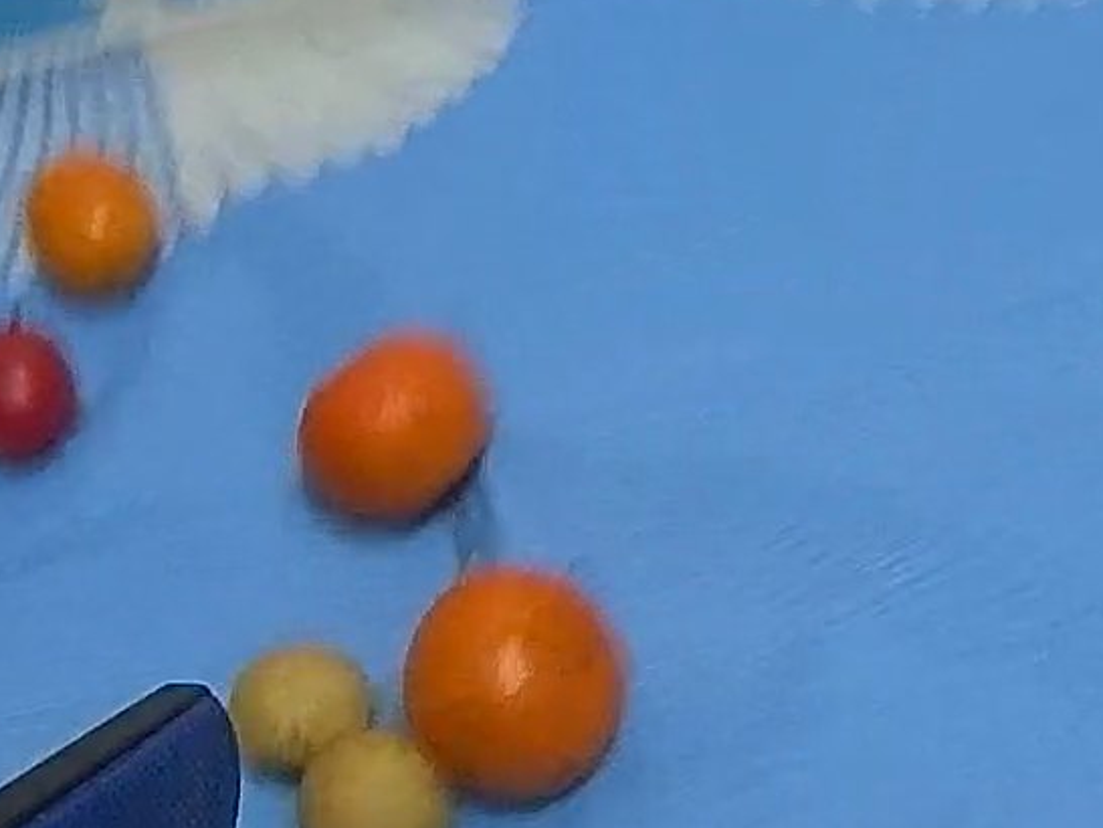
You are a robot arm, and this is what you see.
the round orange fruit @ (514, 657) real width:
0.036 meters
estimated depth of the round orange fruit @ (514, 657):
0.233 meters
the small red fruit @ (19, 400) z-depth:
0.313 meters
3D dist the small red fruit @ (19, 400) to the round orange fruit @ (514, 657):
0.153 meters
